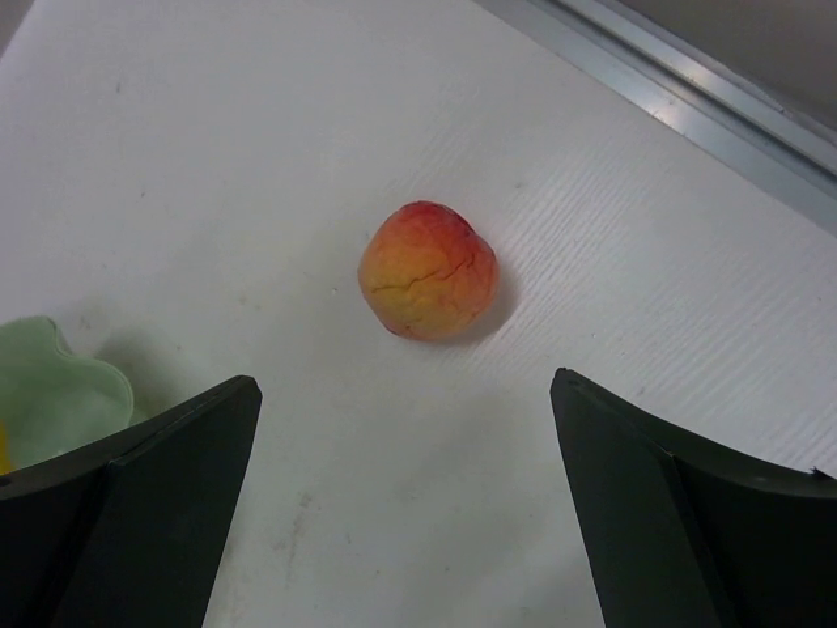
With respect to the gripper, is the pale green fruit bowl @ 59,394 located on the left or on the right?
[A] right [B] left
[B] left
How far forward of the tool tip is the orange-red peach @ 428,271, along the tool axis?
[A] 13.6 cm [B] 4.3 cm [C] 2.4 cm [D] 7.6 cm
[D] 7.6 cm
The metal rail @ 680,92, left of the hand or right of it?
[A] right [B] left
[A] right
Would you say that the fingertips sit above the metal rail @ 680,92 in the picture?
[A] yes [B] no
[B] no
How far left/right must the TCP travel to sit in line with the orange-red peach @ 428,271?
Right 0.9 cm
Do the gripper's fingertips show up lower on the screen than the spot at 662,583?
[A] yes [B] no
[B] no
